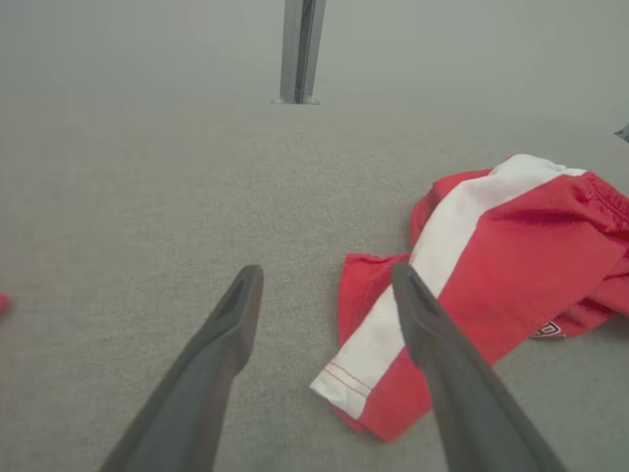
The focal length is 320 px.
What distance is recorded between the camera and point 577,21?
65.2 centimetres

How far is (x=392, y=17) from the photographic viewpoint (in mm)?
607

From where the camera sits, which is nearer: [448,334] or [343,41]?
[448,334]

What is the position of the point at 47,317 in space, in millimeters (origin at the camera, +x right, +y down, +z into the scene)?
(-147, 45, 178)

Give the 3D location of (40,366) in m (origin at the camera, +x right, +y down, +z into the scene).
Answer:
(-0.139, 0.066, 0.162)

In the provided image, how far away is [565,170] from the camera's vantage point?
248 millimetres

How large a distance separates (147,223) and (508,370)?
260 mm

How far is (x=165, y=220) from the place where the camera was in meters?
0.23

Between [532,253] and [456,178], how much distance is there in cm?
7.6

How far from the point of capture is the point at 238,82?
635 mm

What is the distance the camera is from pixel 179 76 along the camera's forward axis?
1.988 ft

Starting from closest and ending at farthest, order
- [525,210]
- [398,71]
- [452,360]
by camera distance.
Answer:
[452,360], [525,210], [398,71]

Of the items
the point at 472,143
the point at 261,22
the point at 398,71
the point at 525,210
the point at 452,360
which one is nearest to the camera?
the point at 452,360

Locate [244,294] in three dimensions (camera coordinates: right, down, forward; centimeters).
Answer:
(-2.0, 1.7, 9.2)

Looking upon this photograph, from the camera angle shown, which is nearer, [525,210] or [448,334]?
[448,334]

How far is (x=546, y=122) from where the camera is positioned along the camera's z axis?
1.587 feet

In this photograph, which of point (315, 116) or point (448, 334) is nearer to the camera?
point (448, 334)

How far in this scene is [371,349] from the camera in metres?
0.16

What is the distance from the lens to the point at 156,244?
21.8cm

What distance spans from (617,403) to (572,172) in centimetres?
17.3

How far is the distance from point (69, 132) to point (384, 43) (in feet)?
1.87

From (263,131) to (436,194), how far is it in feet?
0.64

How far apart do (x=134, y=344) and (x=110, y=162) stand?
0.17 metres
